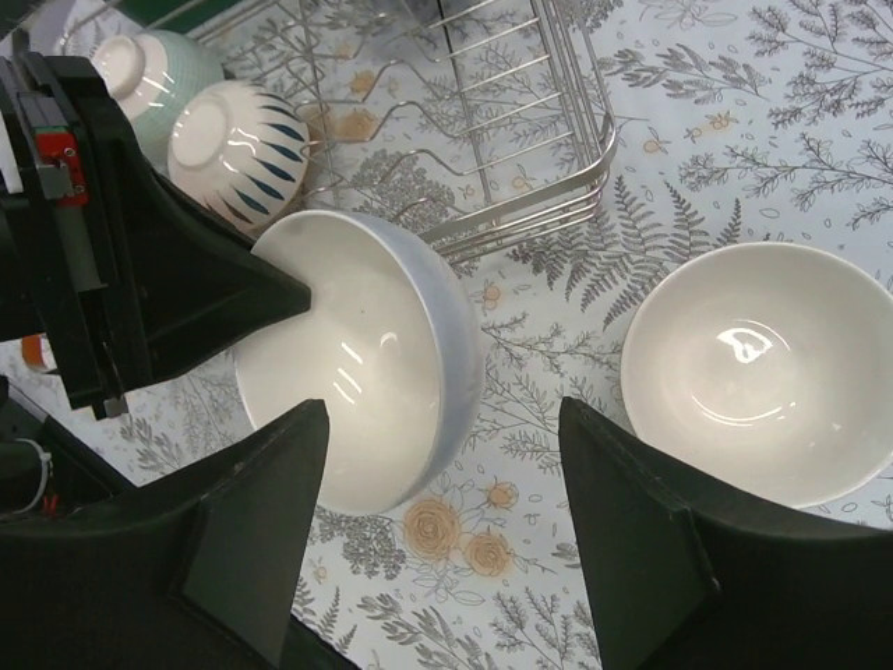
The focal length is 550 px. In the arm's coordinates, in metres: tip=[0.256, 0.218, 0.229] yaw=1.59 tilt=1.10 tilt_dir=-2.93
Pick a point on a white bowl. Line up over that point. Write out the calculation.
White bowl: pixel (385, 348)
Going straight down, the gripper lands at: (565, 431)
Gap right in the image ≈ -0.059 m
Gap up in the image ≈ 0.035 m
Image right, in the arm's axes = (cos(yaw), sin(yaw)) = (cos(1.59), sin(1.59)) = (-0.019, 1.000)
Image up, in the arm's axes = (-sin(yaw), cos(yaw)) = (-1.000, -0.019)
Move = gap right * image right + gap up * image up = -0.059 * (-0.019, 1.000) + 0.035 * (-1.000, -0.019) = (-0.034, -0.060) m
New position = tip + move = (0.256, 0.218) + (-0.034, -0.060) = (0.222, 0.158) m
Distance to move = sqrt((-0.034)^2 + (-0.060)^2) = 0.069 m
Lined up already (within 0.02 m)? 0.069 >= 0.02, so no
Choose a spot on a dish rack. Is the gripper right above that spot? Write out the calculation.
Dish rack: pixel (466, 122)
Going straight down, the gripper lands at: (565, 431)
Gap right in the image ≈ -0.062 m
Gap up in the image ≈ 0.224 m
Image right, in the arm's axes = (cos(yaw), sin(yaw)) = (cos(1.59), sin(1.59)) = (-0.019, 1.000)
Image up, in the arm's axes = (-sin(yaw), cos(yaw)) = (-1.000, -0.019)
Move = gap right * image right + gap up * image up = -0.062 * (-0.019, 1.000) + 0.224 * (-1.000, -0.019) = (-0.223, -0.066) m
New position = tip + move = (0.256, 0.218) + (-0.223, -0.066) = (0.033, 0.152) m
Distance to move = sqrt((-0.223)^2 + (-0.066)^2) = 0.233 m
Lined up (within 0.02 m)? 0.233 >= 0.02, so no
